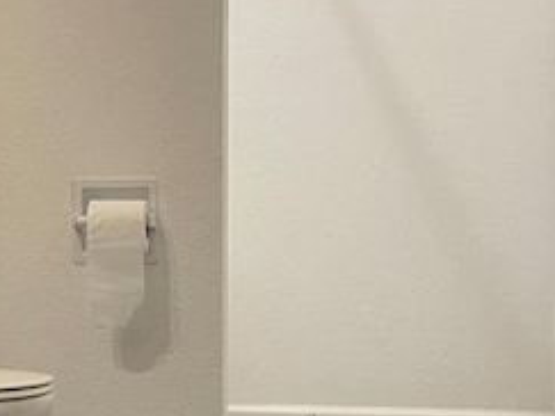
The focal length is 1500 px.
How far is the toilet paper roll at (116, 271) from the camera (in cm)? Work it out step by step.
Opposite edges: (116, 198), (116, 330)
True size: about 24.0 cm
Size in pixels = 330 - 198 = 132 px
Depth = focal length * true size / size in pixels = 1500 * 24.0 / 132 = 272.7 cm
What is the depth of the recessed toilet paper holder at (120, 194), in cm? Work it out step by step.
Opposite edges: (72, 224), (158, 224)
True size: about 15.9 cm
Size in pixels = 158 - 72 = 86 px
Depth = focal length * true size / size in pixels = 1500 * 15.9 / 86 = 277.3 cm
